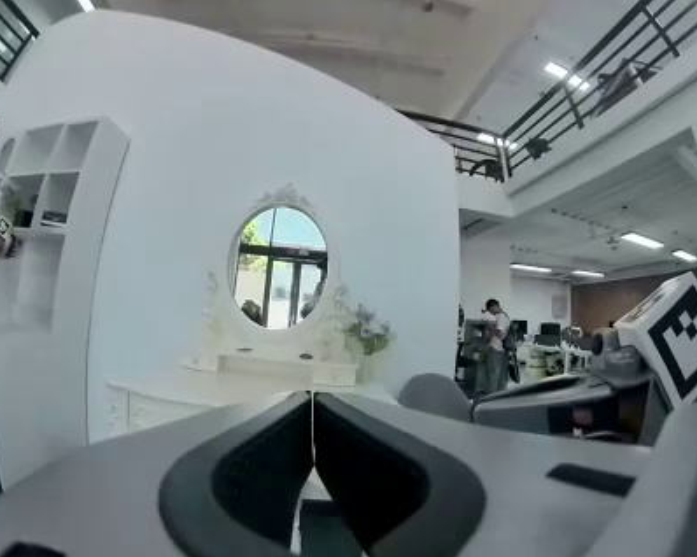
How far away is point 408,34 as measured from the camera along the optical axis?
368.8cm

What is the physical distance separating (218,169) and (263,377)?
3.302ft

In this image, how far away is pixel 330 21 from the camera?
3487mm

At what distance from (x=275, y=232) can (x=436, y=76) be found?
18.576 ft

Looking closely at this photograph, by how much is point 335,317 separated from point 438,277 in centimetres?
57.5

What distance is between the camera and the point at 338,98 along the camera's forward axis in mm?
1327

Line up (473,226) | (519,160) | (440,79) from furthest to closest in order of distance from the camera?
(440,79) → (473,226) → (519,160)

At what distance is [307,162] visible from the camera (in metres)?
1.235

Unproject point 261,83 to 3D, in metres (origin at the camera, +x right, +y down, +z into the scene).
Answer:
(-0.472, -1.123, 1.244)

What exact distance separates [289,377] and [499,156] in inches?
164.52

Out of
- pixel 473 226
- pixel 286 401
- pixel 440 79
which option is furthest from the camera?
pixel 440 79

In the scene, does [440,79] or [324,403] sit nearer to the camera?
[324,403]

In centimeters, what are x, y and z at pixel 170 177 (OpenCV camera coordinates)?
(-89.1, -50.9, 110.7)

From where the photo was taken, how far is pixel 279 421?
89 mm

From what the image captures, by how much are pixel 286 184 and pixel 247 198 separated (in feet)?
0.646

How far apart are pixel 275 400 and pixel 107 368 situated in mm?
1516

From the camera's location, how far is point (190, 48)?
1195 mm

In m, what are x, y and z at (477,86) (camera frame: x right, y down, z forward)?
(2.312, -3.244, 3.784)

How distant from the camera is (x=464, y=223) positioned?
3992 mm

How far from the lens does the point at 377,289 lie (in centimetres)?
125.3

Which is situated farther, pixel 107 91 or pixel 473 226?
pixel 473 226

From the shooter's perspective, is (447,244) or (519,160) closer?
(447,244)

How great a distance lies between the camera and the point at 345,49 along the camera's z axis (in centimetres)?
403.0
